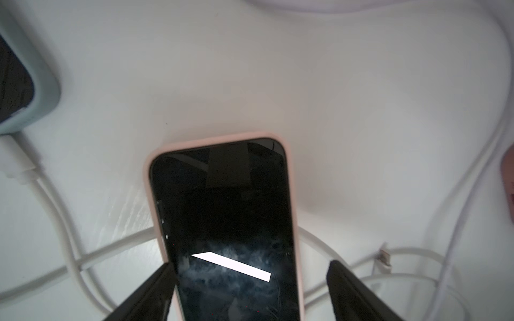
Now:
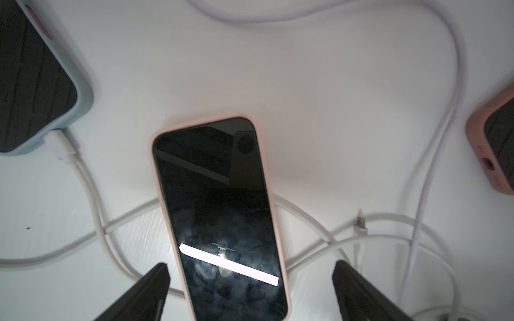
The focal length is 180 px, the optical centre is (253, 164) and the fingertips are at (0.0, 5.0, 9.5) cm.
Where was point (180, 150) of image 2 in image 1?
[183, 176]
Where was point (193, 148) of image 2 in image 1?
[200, 173]
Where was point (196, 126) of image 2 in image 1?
[210, 146]
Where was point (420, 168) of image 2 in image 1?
[453, 199]
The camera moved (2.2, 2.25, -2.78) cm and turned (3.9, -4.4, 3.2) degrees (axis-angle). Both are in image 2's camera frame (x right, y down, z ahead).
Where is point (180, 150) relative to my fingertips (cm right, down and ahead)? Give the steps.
Match in image 1: (183, 176)
Lens distortion: small
Without the rotation = (183, 176) rotated by (-3.9, 4.4, -3.2) degrees = (199, 191)
Parallax in y = 191 - 150 = 41 px
Pixels from centre = 191 - 164 = 27 px
Depth = (focal length * move down - pixels from centre * move ahead) / parallax = (180 * 2.25 - 27 * (-2.78)) / 41 = (405 - (-75.06)) / 41 = 480.06 / 41 = 11.7 cm
Right of the camera = (x - centre x) * depth / focal length = (180 - 253) * 11.7 / 180 = -4.7 cm
Down from the camera = (y - centre y) * depth / focal length = (150 - 164) * 11.7 / 180 = -0.9 cm
Offset = (right, down, depth) - fingertips = (-4.7, -0.9, 11.7) - (0.0, 5.0, 9.5) = (-4.7, -5.9, 2.2) cm
Is that point where the fingertips would close? no
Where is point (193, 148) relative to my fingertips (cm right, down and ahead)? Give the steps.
Match in image 1: (200, 173)
Lens distortion: small
Without the rotation = (200, 173) rotated by (-3.9, 4.4, -3.2) degrees = (215, 188)
Parallax in y = 188 - 148 = 40 px
Pixels from centre = 188 - 164 = 24 px
Depth = (focal length * move down - pixels from centre * move ahead) / parallax = (180 * 2.25 - 24 * (-2.78)) / 40 = (405 - (-66.72)) / 40 = 471.72 / 40 = 11.8 cm
Right of the camera = (x - centre x) * depth / focal length = (193 - 253) * 11.8 / 180 = -3.9 cm
Down from the camera = (y - centre y) * depth / focal length = (148 - 164) * 11.8 / 180 = -1.0 cm
Offset = (right, down, depth) - fingertips = (-3.9, -1.0, 11.8) - (0.0, 5.0, 9.5) = (-3.9, -6.0, 2.3) cm
Is that point where the fingertips would close? no
